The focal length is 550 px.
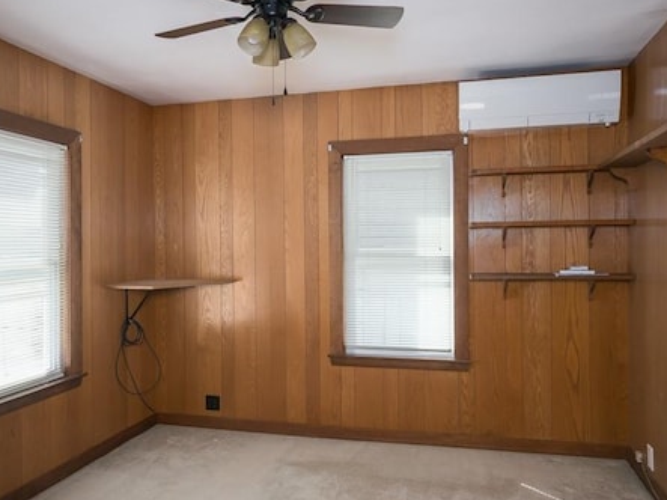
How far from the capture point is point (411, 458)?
355 cm

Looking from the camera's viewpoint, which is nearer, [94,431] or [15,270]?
[15,270]

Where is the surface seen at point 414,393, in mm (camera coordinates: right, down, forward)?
(556, 988, 3799)

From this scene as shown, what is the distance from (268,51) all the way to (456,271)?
6.96ft

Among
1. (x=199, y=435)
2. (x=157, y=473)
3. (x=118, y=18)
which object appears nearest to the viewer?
(x=118, y=18)

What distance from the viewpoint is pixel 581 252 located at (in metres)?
3.58

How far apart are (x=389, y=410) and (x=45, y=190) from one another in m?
2.64

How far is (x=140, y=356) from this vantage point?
4090mm

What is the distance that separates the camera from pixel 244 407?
408cm

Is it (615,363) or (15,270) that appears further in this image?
(615,363)

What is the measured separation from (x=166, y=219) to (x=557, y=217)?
9.30 ft

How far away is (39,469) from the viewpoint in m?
3.06

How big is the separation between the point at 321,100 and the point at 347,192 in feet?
2.27

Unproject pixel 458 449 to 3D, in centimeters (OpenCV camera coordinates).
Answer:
(83, 133, 369)

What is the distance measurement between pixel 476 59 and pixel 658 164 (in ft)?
3.80

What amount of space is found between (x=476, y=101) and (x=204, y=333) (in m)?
2.56

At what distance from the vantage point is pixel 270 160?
4028mm

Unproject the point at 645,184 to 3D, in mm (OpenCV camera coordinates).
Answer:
(1783, -377, 3206)

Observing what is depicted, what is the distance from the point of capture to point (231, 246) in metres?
4.11

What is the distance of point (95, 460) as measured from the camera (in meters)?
3.50

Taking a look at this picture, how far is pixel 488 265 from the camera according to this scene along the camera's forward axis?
3.69 m

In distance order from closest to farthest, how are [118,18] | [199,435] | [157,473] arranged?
1. [118,18]
2. [157,473]
3. [199,435]

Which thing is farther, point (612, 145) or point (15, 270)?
point (612, 145)
